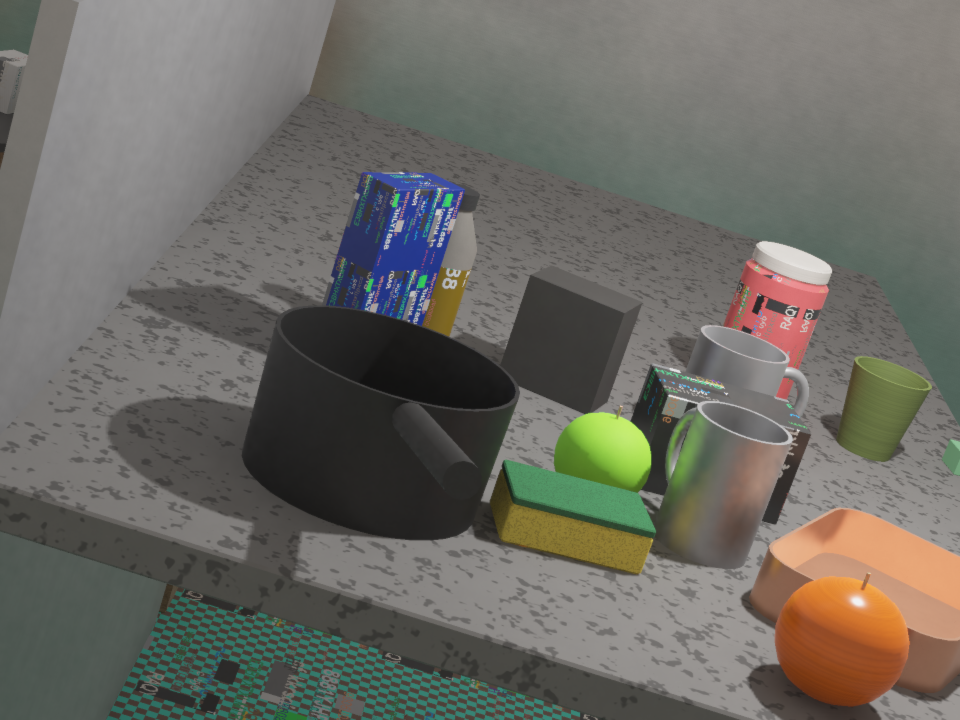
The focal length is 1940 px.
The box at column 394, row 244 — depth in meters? around 1.48 m
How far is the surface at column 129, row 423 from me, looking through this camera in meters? around 1.30 m
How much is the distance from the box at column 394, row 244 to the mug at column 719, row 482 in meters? around 0.32 m
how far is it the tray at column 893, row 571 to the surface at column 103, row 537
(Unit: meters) around 0.63 m
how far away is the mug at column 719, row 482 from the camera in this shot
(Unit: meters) around 1.36 m
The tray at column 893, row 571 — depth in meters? around 1.47 m
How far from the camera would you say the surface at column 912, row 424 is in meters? around 1.92 m
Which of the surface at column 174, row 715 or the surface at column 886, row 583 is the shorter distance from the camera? the surface at column 886, row 583
